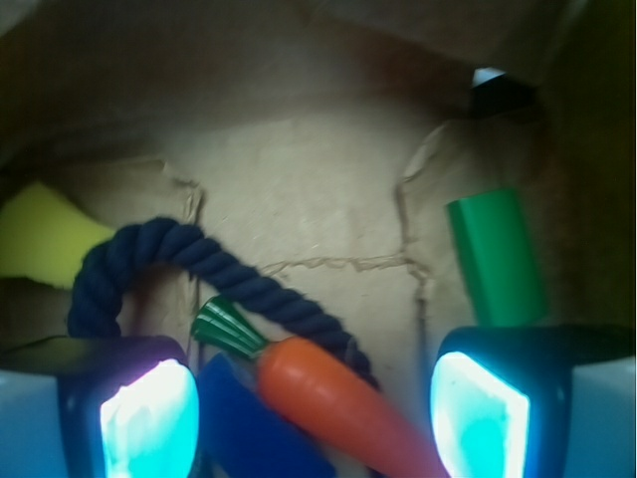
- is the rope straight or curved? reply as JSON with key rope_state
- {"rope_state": "curved"}
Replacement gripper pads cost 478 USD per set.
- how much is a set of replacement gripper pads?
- A set costs 478 USD.
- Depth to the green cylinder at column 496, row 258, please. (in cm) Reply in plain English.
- The green cylinder at column 496, row 258 is at a depth of 14.4 cm.
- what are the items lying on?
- brown cardboard, looks like a box bottom
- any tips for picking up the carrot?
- grip across its body, avoid snagging the rope
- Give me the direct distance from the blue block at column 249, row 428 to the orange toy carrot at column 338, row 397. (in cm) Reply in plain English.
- The segment joining the blue block at column 249, row 428 and the orange toy carrot at column 338, row 397 has a length of 3.5 cm.
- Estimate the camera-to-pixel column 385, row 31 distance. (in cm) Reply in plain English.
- Looking through the camera, pixel column 385, row 31 is about 11.8 cm away.
